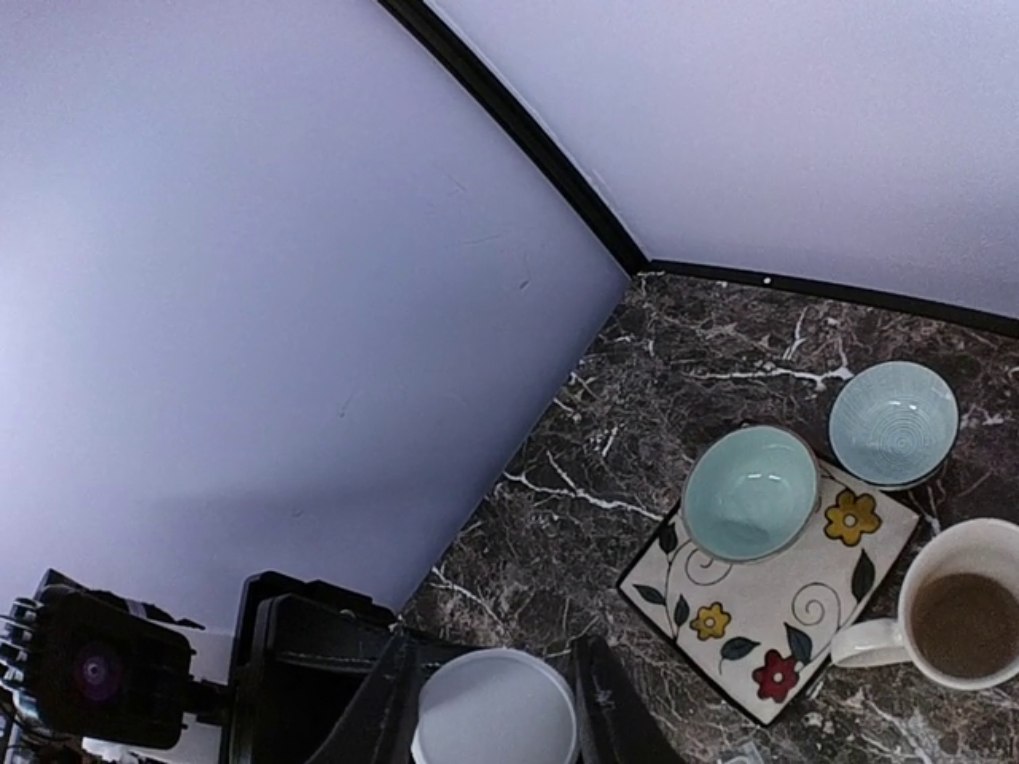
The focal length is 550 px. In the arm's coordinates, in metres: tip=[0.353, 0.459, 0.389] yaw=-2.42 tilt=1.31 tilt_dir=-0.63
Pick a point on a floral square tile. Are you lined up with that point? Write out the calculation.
Floral square tile: pixel (755, 624)
Where the gripper would land if lowered straight down: (819, 732)
Gap right in the picture ≈ -0.031 m
Gap up in the picture ≈ 0.104 m
Picture right, in the arm's axes = (cos(yaw), sin(yaw)) = (cos(-2.42), sin(-2.42)) = (-0.751, -0.661)
Picture up, in the arm's axes = (-sin(yaw), cos(yaw)) = (0.661, -0.751)
Move = gap right × picture right + gap up × picture up = -0.031 × (-0.751, -0.661) + 0.104 × (0.661, -0.751) = (0.092, -0.058) m
Target = tip + move = (0.353, 0.459) + (0.092, -0.058) = (0.445, 0.401) m
Distance to move = √(0.092² + (-0.058)²) = 0.109 m
Lined up (within 0.02 m)? 0.109 ≥ 0.02, so no
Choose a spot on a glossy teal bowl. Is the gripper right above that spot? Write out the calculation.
Glossy teal bowl: pixel (752, 492)
Where the gripper would land if lowered straight down: (819, 732)
Gap right in the picture ≈ 0.001 m
Gap up in the picture ≈ 0.207 m
Picture right, in the arm's axes = (cos(yaw), sin(yaw)) = (cos(-2.42), sin(-2.42)) = (-0.751, -0.661)
Picture up, in the arm's axes = (-sin(yaw), cos(yaw)) = (0.661, -0.751)
Move = gap right × picture right + gap up × picture up = 0.001 × (-0.751, -0.661) + 0.207 × (0.661, -0.751) = (0.136, -0.156) m
Target = tip + move = (0.353, 0.459) + (0.136, -0.156) = (0.489, 0.303) m
Distance to move = √(0.136² + (-0.156)²) = 0.207 m
Lined up (within 0.02 m)? 0.207 ≥ 0.02, so no
